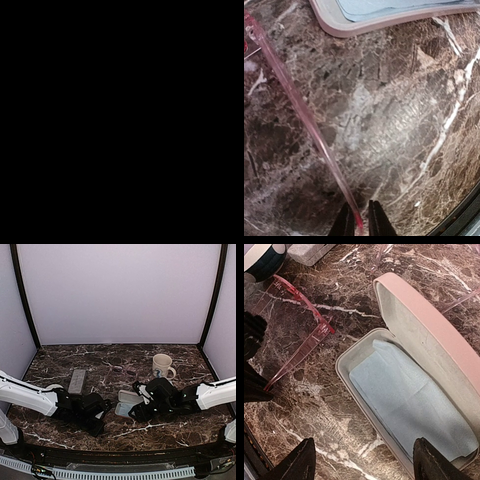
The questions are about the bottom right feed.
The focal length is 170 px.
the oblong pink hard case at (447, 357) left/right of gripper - Right
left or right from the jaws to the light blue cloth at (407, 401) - Right
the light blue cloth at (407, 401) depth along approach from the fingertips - 6.0 cm
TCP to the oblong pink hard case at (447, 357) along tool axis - 1.6 cm
